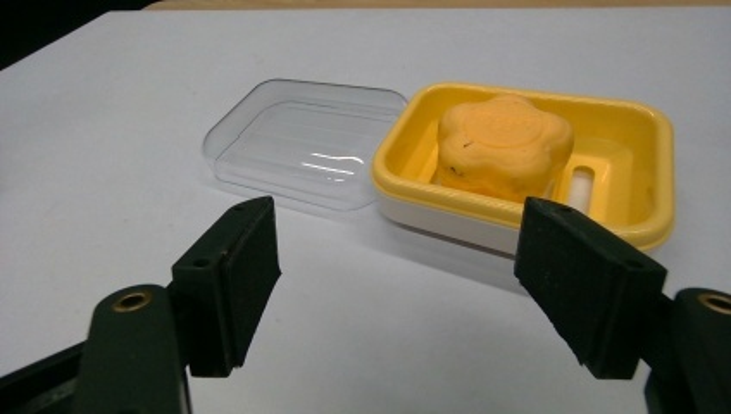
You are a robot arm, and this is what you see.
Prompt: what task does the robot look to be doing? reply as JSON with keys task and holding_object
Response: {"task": "probably approaching the soap dish to pick up the soap or handle the dish or clear cover", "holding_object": false}

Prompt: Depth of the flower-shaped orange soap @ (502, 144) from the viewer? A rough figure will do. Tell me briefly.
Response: Somewhere near 17cm.

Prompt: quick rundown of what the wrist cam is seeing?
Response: A two-jaw black gripper is open over a white surface. Beyond it is a yellow and white rectangular dish holding an orange, flower-shaped piece that looks like soap. A clear plastic lid or tray lies just to the left of the dish.

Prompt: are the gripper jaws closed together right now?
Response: No, they're wide open.

